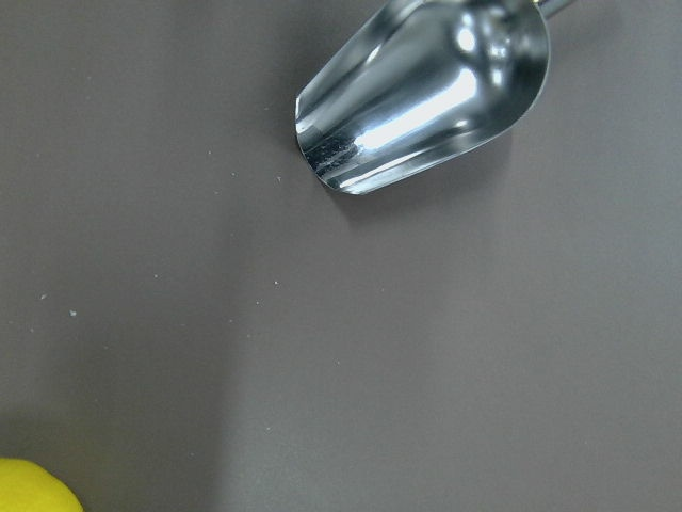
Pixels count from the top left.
Prompt: Depth of pixel (58, 116) from the viewer, in centimeters? Return JSON.
Response: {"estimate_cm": 28.9}

Prompt: What's the depth of pixel (58, 418) in this frame, in centimeters? Return JSON.
Response: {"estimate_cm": 28.7}

Prompt: please estimate depth for pixel (664, 165)
Answer in centimeters. Return JSON.
Response: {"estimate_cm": 32.1}

Prompt: Pixel (664, 165) to pixel (353, 155), how far, in centimeters? Return JSON.
Response: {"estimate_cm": 20.6}

